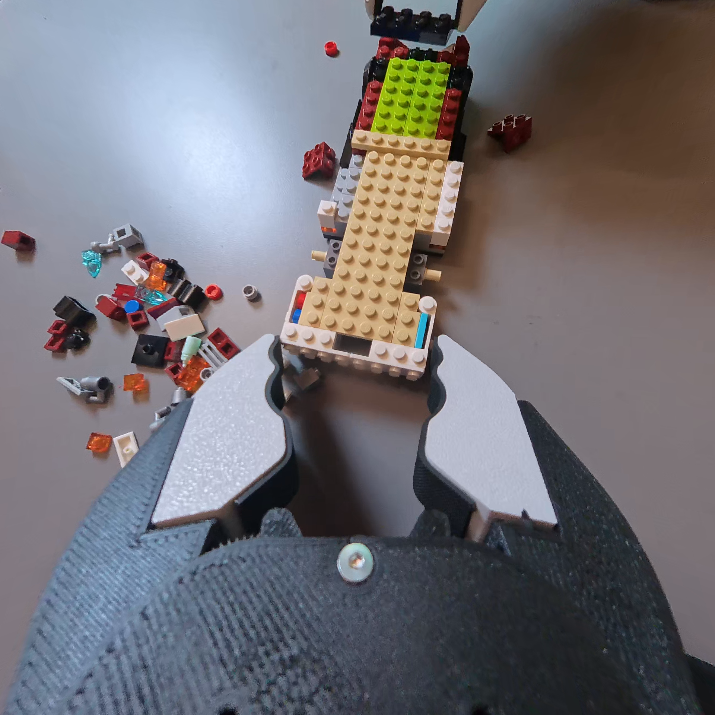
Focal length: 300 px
What depth would a depth sensor at the camera report for pixel (398, 469)? Reply in plain English. The estimated depth of pixel (398, 469) from the camera is 137 millimetres.
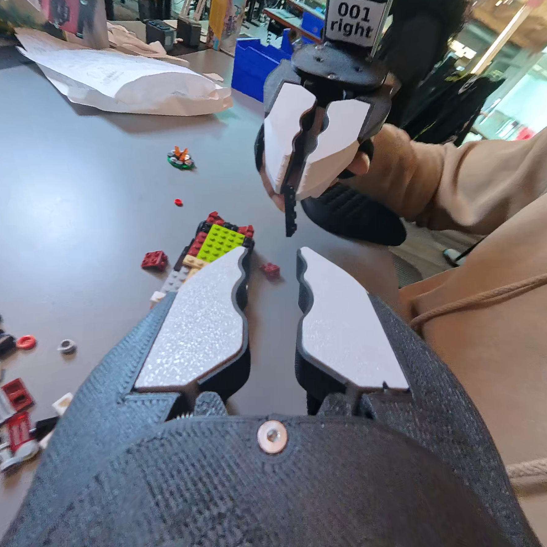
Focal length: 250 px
What depth would a depth sensor at the camera report for pixel (305, 71)? Reply in plain English. The estimated depth of pixel (305, 71) from the camera is 177 millimetres.
